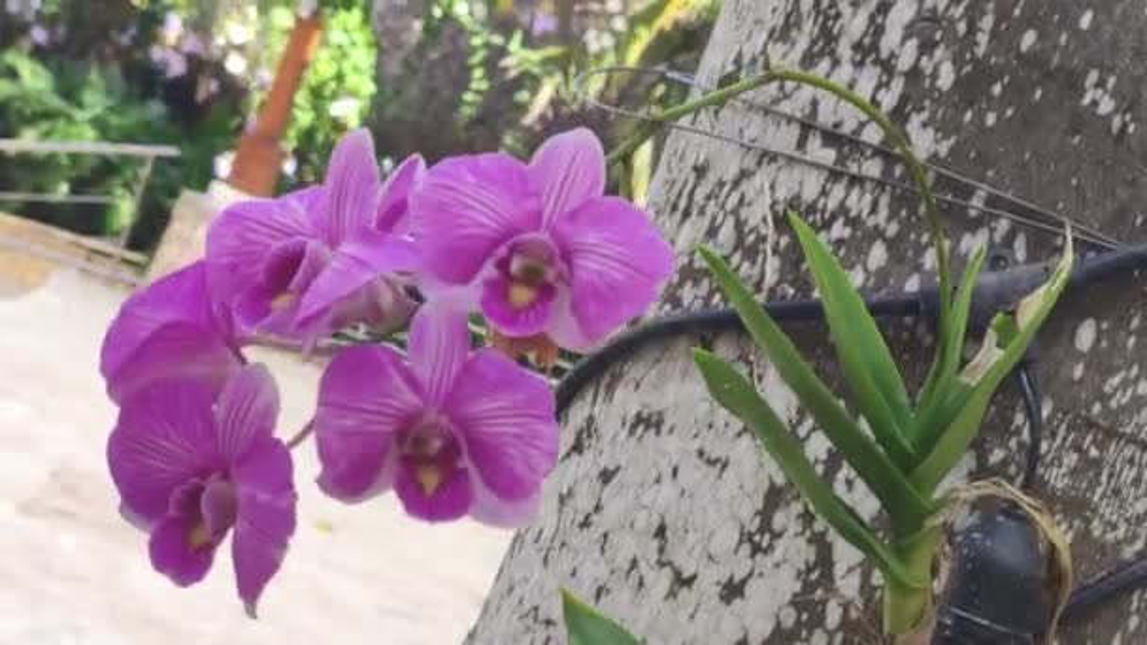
need distance the purple orchid flower at (540, 242) to the green leaf at (823, 402) Answer: around 5.4 inches
How far does the green stem at (855, 102) lie from the point of view of this shot? Answer: around 34.1 inches
Let me know whether the purple orchid flower at (540, 242) exceeds 4 inches in width. Yes or no? Answer: no
Work out how long the green leaf at (823, 402) is. Answer: around 4.4 inches
In this picture, how far from the camera is the cluster of purple orchids? Answer: around 28.3 inches
Figure out whether the purple orchid flower at (540, 242) or the black hose at (714, 325) is nearer the camera. Answer: the purple orchid flower
